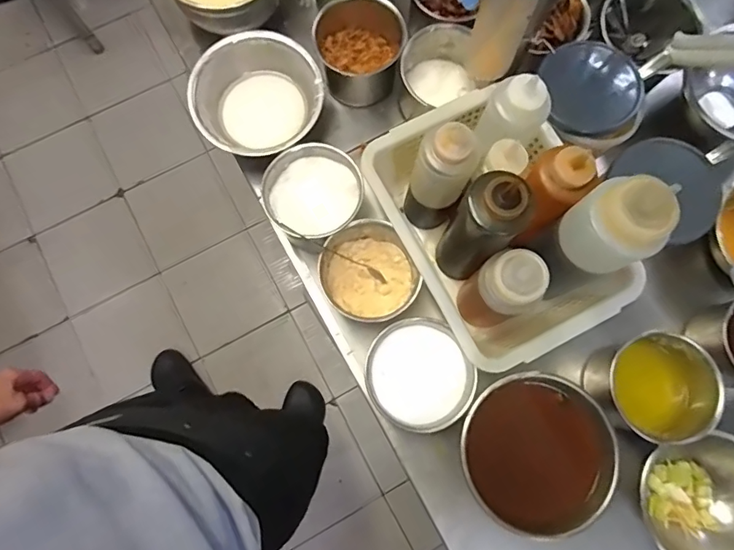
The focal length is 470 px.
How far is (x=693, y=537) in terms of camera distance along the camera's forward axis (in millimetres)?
546

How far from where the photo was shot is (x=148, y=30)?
5.430 feet

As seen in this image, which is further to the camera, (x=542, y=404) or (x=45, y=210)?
(x=45, y=210)

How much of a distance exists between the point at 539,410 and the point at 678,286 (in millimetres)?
284

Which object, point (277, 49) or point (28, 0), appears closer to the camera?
point (277, 49)

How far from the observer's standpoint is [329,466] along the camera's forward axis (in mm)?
1378

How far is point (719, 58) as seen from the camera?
0.581 meters

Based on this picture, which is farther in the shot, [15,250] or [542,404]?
[15,250]

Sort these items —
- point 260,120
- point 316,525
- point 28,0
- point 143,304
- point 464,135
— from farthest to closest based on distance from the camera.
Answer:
point 28,0 → point 143,304 → point 316,525 → point 260,120 → point 464,135

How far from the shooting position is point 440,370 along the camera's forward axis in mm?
560

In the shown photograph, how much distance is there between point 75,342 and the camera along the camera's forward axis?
148.1 centimetres

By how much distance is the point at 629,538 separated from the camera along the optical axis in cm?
57.7

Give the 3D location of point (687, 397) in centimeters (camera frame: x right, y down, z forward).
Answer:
(36.6, 14.0, 54.0)

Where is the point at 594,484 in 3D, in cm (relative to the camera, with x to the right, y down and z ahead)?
(25.3, 23.3, 52.5)

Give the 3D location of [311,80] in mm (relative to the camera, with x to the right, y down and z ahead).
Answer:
(-75, -260, 632)

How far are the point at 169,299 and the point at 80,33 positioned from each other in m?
0.979

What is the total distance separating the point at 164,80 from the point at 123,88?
0.480 ft

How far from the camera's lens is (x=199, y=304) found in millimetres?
1536

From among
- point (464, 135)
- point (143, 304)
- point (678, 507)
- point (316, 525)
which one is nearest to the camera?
point (464, 135)

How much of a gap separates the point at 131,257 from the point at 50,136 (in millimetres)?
539

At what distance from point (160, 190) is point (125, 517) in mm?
1387

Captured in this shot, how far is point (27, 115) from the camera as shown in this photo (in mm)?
1657

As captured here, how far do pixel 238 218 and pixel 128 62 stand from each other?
0.718 meters
